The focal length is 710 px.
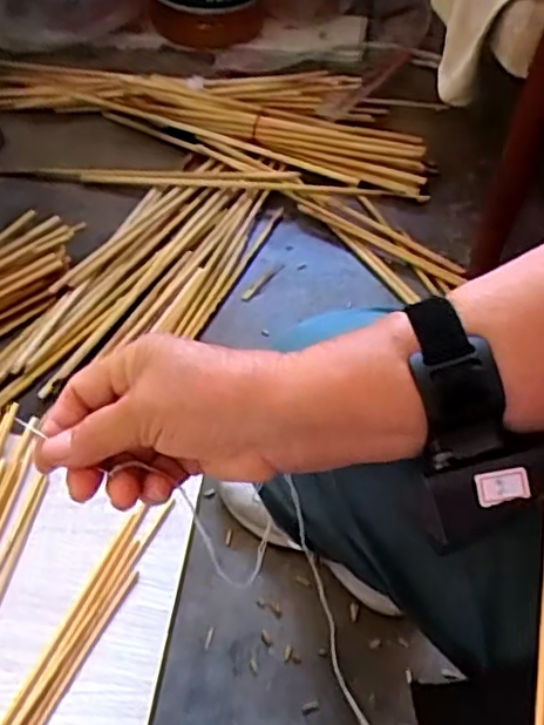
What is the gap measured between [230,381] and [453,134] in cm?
117.3

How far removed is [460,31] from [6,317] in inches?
27.80

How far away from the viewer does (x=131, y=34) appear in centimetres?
145.2

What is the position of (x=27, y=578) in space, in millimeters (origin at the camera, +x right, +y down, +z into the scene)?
(-165, 146, 491)

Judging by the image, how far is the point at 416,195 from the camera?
114.6cm

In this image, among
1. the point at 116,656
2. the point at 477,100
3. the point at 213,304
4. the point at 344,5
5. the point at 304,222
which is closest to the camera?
the point at 116,656

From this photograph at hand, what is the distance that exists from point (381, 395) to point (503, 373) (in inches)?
2.18

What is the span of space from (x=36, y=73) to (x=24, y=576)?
107.6 centimetres

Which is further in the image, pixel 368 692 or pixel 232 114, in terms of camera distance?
pixel 232 114

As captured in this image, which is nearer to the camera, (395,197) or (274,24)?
(395,197)

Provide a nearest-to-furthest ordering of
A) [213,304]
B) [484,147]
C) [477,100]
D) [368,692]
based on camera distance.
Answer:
[368,692]
[477,100]
[213,304]
[484,147]

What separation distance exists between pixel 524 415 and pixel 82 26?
4.650ft

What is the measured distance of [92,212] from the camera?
1.186 m

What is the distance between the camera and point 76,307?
103.0 centimetres

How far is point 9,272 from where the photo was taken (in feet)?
3.318

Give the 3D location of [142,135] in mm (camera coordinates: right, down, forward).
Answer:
(-228, -400, 1254)

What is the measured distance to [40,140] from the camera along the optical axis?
4.224 ft

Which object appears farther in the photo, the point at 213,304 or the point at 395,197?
the point at 395,197

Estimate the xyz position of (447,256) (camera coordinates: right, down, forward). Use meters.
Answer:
(0.275, -0.167, 1.108)

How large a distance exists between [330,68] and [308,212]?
1.354 feet

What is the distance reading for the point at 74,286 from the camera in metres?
1.036

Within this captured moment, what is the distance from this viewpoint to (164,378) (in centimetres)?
32.0

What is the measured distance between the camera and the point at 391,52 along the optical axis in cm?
146.7
